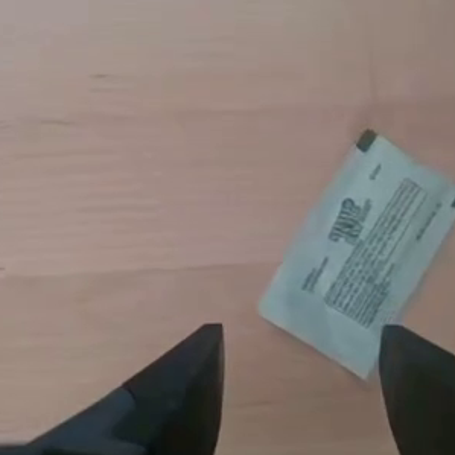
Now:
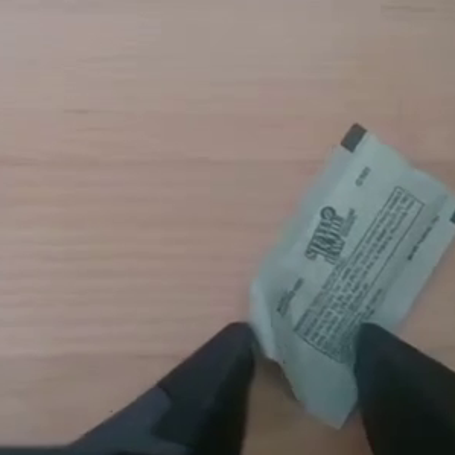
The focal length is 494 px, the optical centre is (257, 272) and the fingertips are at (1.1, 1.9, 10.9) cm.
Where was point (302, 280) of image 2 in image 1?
[327, 258]
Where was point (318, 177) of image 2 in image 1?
[338, 172]
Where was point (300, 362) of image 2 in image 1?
[326, 323]
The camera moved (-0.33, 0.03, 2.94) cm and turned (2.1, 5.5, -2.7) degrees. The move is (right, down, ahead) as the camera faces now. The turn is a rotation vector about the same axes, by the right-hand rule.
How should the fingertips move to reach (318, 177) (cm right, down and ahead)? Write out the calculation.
Match in image 1: (338, 172)
Lens distortion: small
Corrected for the turn = (338, 172) rotated by (-2.1, -5.5, 2.7) degrees = (294, 194)
Shift in x = 294 − 318 = -24 px
Pixels from centre = 294 − 257 = 37 px
Depth = (focal length × move right − pixels from centre × move ahead) ÷ shift = (494 × (-0.33) − 37 × 2.94) ÷ (-24) = (-163.02 − 108.78) ÷ (-24) = -271.8 ÷ (-24) = 11.3 cm
Right of the camera = (x − centre x) × depth ÷ focal length = (318 − 257) × 11.3 ÷ 494 = 1.4 cm
Down from the camera = (y − centre y) × depth ÷ focal length = (177 − 272) × 11.3 ÷ 494 = -2.2 cm
From the fingertips = (right, down, depth) − fingertips = (1.4, -2.2, 11.3) − (1.1, 1.9, 10.9) = (0.3, -4.1, 0.4) cm
Between the fingers? no
